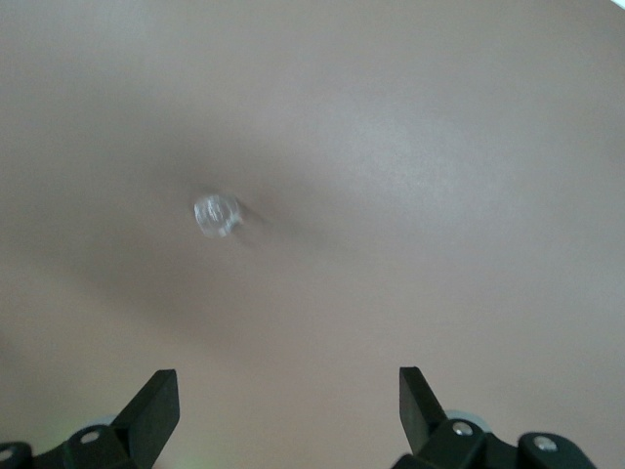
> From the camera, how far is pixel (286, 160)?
53.1 cm
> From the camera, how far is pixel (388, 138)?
51.7 cm
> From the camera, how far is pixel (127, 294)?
58.7 cm
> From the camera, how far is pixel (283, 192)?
54.0 cm
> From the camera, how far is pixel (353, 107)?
51.1 cm
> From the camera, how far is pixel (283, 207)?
54.5 cm
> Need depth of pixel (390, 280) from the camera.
55.8 cm
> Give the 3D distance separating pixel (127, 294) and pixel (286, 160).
32.5 cm
